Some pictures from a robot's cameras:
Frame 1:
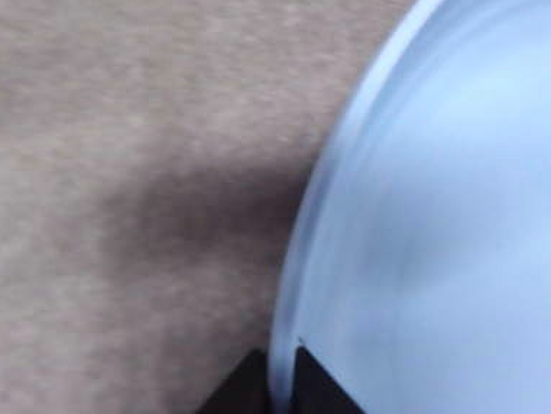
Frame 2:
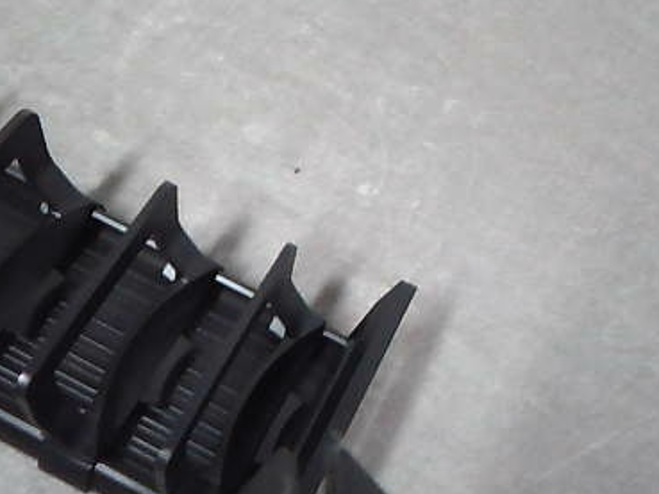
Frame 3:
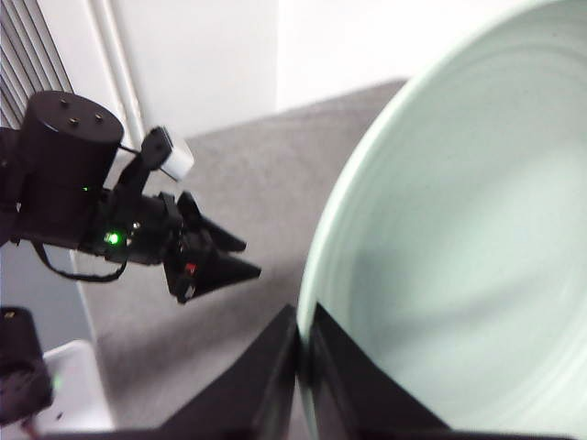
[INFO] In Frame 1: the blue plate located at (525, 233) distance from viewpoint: 13.8 cm
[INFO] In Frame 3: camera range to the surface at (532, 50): 12.4 cm
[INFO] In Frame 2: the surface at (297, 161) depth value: 44.4 cm
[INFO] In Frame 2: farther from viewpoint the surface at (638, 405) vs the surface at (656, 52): the surface at (656, 52)
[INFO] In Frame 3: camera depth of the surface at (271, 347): 9.3 cm
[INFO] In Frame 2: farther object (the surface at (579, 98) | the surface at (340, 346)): the surface at (579, 98)
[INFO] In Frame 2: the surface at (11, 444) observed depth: 33.5 cm
